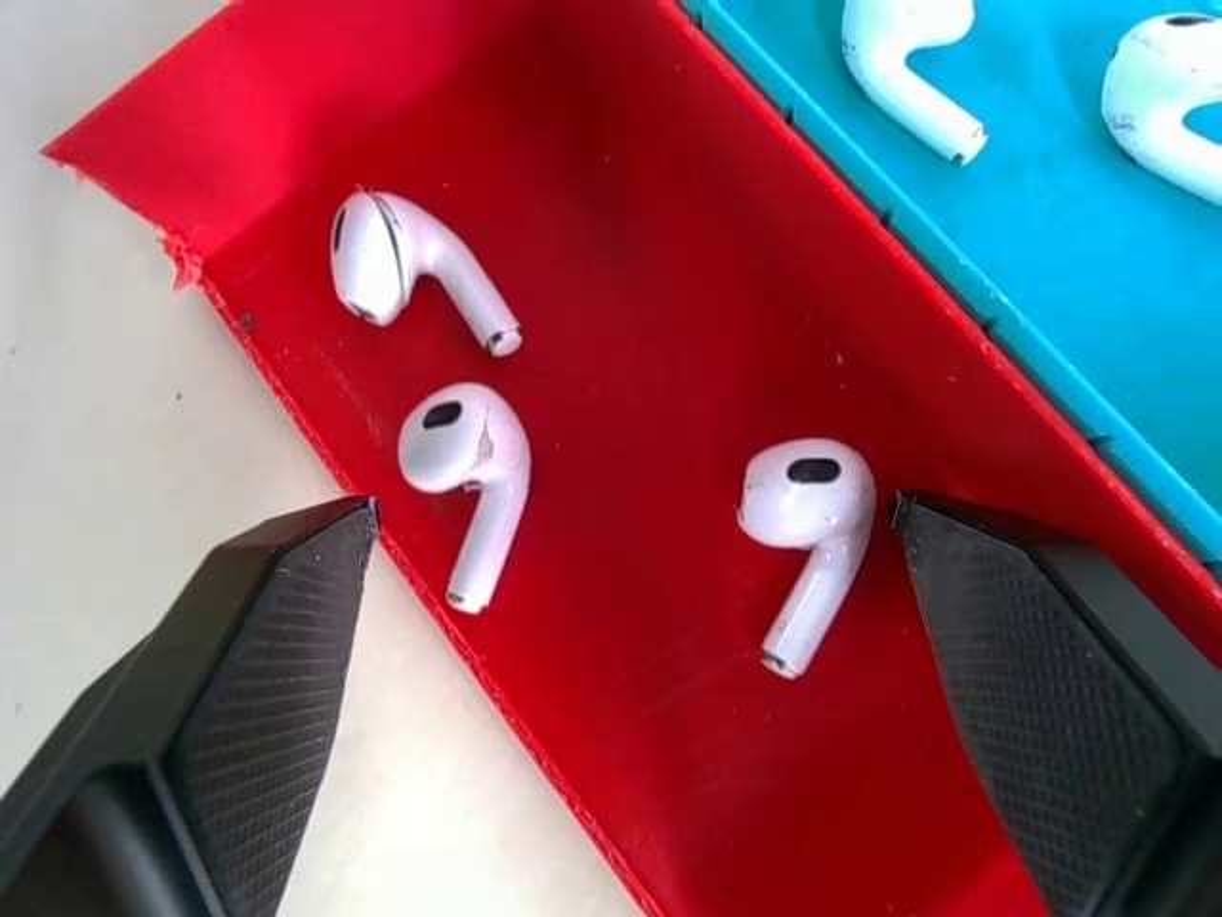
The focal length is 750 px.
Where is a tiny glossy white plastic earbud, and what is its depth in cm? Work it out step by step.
Position in the image: (808, 491)
Opposite edges: (778, 673), (819, 440)
Size in pixels = sqrt((819 - 778)**2 + (673 - 440)**2) = 237 px
True size ~ 3.6 cm
Distance from the camera = focal length * true size / size in pixels = 750 * 3.6 / 237 = 11.4 cm
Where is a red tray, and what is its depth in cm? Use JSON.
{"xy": [715, 304], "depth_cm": 12.8}
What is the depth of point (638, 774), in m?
0.118
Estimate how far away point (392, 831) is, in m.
0.123
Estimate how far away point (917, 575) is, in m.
0.097
